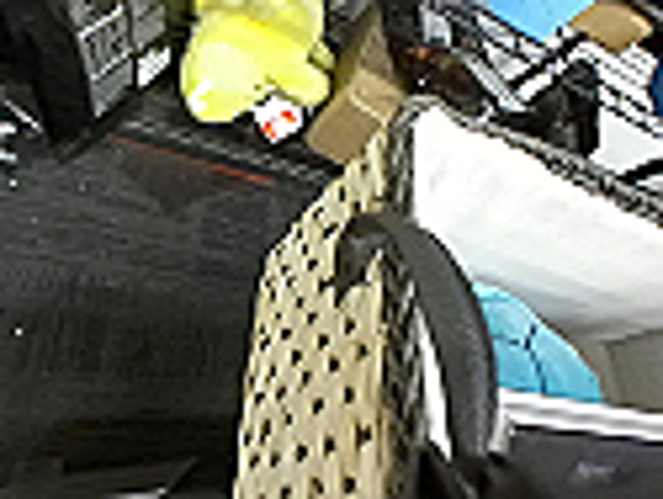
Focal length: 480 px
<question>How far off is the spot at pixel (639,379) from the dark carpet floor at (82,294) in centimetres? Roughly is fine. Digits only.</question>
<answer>75</answer>
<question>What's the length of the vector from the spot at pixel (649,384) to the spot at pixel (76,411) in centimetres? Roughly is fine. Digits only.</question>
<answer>74</answer>
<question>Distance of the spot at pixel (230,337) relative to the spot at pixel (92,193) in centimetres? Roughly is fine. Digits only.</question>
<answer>33</answer>
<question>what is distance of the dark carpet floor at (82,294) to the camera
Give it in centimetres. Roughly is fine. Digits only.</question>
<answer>76</answer>
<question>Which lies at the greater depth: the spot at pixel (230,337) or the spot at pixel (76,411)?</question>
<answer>spot at pixel (230,337)</answer>
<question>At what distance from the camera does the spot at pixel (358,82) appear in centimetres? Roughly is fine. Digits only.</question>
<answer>69</answer>
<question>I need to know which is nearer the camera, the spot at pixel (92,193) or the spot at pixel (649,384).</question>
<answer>spot at pixel (649,384)</answer>
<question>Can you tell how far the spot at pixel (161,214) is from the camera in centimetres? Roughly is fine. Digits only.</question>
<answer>85</answer>
